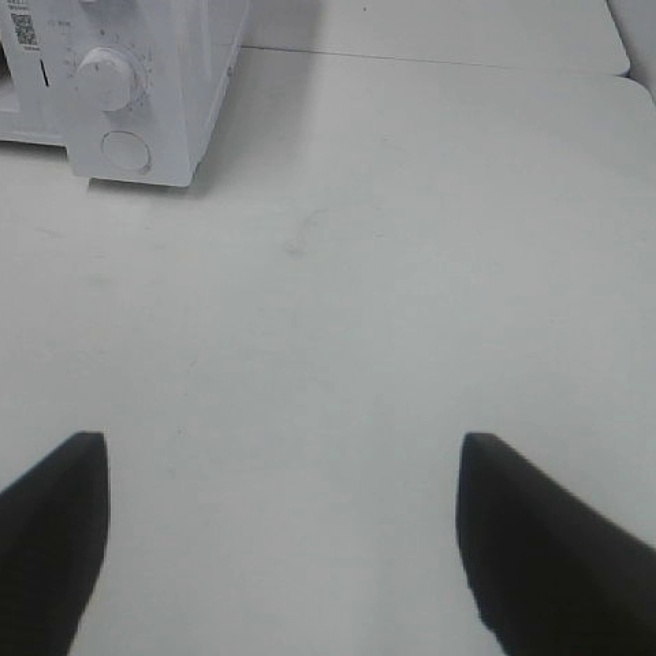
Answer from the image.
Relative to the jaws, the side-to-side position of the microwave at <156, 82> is 7.9 centimetres left.
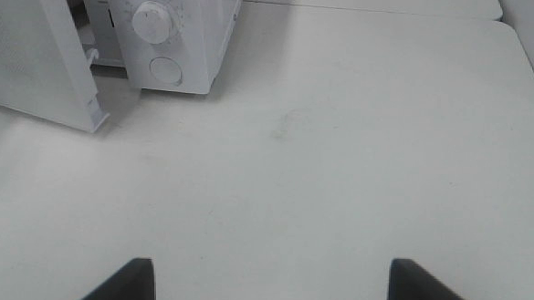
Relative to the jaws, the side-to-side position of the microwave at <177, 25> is 8.8 centimetres left.
